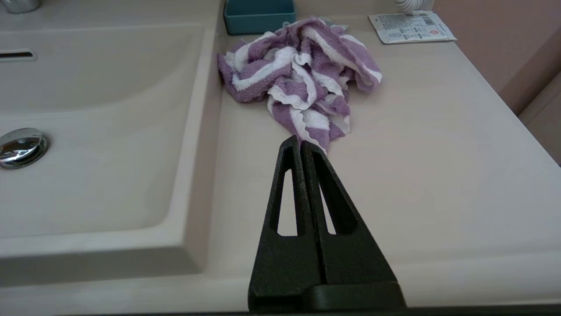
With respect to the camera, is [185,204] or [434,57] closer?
[185,204]

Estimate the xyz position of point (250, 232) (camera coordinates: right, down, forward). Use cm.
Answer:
(-3.0, 6.8, 27.5)

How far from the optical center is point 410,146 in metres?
0.33

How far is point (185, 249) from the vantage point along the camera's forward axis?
221 mm

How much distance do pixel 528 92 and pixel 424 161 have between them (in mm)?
616

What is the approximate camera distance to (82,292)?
0.814 feet

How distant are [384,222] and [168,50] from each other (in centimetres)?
36.9

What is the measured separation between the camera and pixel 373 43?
445 mm

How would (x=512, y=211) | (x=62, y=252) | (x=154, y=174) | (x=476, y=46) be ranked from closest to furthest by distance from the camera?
(x=62, y=252)
(x=512, y=211)
(x=154, y=174)
(x=476, y=46)

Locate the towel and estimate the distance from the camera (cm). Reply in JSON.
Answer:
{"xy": [303, 77], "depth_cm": 33.6}

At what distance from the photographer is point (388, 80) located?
395 mm

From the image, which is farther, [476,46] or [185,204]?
[476,46]

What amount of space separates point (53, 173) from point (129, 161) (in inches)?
4.29

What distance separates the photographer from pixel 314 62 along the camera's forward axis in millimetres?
347

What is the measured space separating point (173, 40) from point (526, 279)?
0.48 meters

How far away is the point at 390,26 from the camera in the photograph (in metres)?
0.46

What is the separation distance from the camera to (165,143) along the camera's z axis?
0.38 meters

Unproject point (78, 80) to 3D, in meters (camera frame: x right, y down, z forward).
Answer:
(-0.316, -0.128, 0.433)
